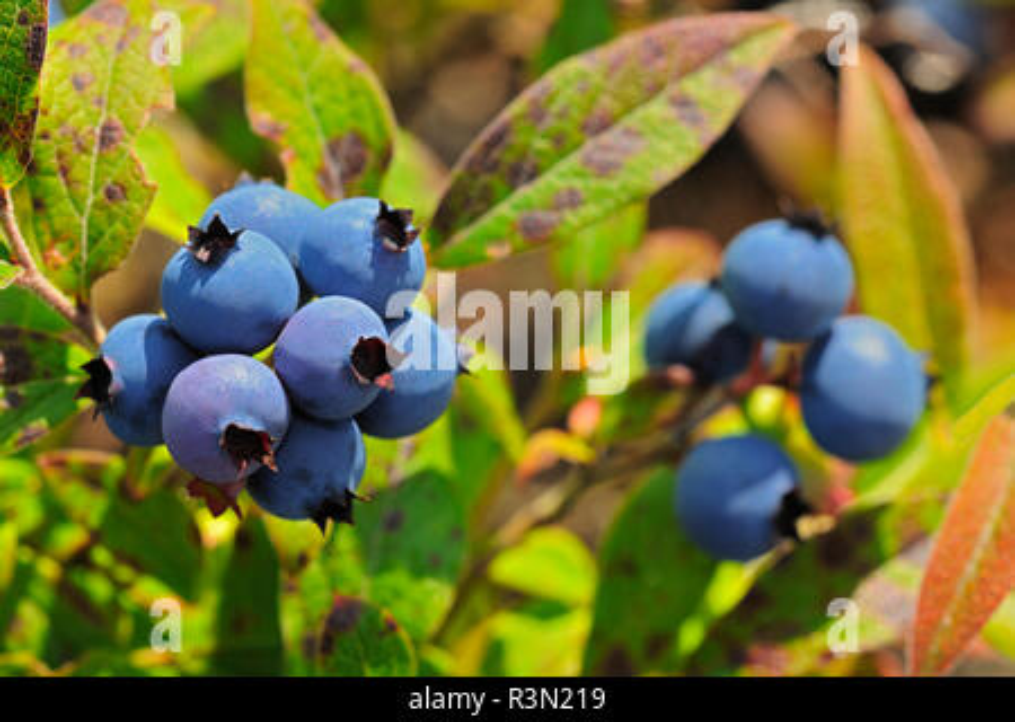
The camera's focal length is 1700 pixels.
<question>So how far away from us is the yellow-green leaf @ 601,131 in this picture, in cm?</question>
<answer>11.4 cm</answer>
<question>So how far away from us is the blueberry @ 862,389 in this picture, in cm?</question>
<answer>11.7 cm</answer>
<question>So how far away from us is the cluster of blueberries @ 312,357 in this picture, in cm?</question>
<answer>9.2 cm</answer>
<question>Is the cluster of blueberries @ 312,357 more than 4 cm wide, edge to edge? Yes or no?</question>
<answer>no</answer>
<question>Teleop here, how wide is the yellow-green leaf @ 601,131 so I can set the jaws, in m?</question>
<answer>0.010 m</answer>
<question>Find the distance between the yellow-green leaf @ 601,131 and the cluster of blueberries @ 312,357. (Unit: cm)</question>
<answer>3.2 cm</answer>
